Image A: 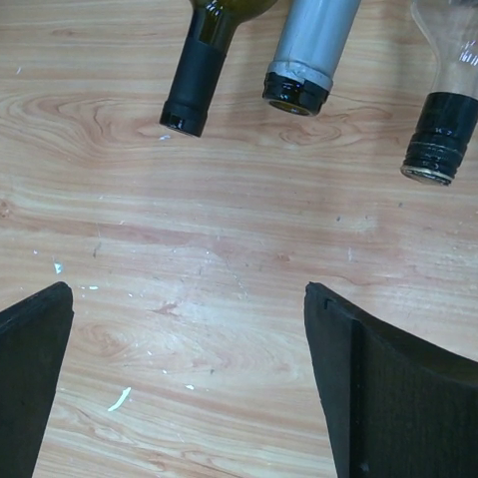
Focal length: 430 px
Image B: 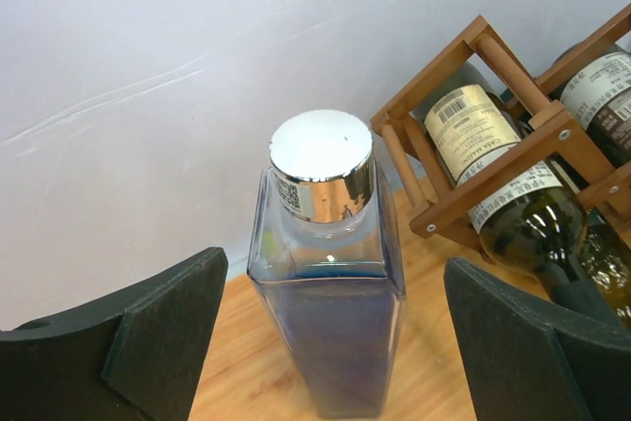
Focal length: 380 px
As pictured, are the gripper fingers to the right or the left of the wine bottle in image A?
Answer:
left
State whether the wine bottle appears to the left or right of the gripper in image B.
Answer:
right
